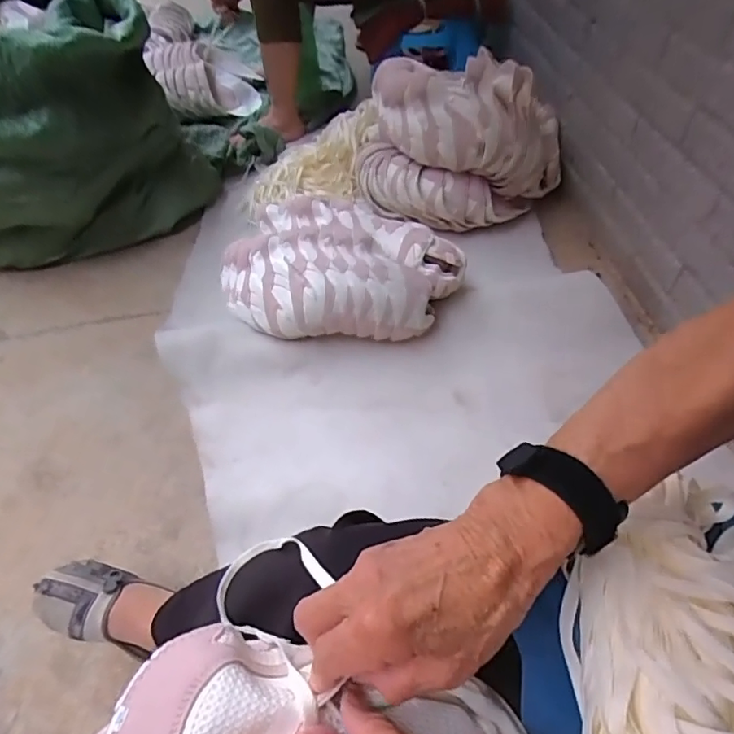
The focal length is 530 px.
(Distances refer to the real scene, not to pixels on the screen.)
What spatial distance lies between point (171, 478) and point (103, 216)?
0.71 m

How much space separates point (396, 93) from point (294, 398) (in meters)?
0.66

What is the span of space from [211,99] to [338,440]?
4.214 ft

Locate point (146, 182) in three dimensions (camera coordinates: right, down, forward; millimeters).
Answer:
(-523, -438, 1260)

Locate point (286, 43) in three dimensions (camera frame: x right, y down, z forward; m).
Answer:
(-0.217, -0.874, 1.434)

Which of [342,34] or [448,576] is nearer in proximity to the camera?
[448,576]

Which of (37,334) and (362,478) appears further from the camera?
(37,334)

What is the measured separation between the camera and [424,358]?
95.9 centimetres

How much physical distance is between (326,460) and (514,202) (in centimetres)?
74.7

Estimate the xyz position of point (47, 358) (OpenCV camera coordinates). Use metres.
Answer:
(-0.632, -0.017, 1.049)

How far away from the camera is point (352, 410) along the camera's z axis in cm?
89.3

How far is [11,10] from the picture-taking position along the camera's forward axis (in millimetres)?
1153

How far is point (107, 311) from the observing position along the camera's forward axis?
3.743 ft

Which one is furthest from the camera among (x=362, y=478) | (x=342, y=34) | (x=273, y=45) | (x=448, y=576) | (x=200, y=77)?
(x=342, y=34)

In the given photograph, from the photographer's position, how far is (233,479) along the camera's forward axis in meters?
0.82

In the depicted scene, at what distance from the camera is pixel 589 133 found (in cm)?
115.1

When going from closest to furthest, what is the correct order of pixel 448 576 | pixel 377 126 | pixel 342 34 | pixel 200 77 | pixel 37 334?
pixel 448 576 → pixel 37 334 → pixel 377 126 → pixel 200 77 → pixel 342 34

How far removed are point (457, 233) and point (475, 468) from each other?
0.58 metres

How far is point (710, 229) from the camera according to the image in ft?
2.58

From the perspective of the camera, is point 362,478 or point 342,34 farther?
point 342,34

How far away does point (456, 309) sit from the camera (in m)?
1.02

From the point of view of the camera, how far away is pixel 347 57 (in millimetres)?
1986

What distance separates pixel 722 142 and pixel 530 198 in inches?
19.01
